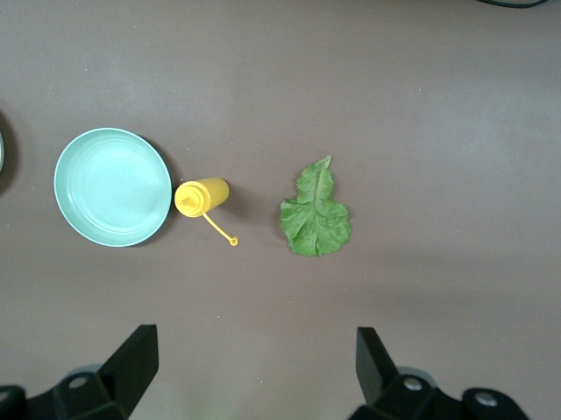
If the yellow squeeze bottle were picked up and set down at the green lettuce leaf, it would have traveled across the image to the right.
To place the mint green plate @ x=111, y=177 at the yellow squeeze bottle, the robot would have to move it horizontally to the right in the image.
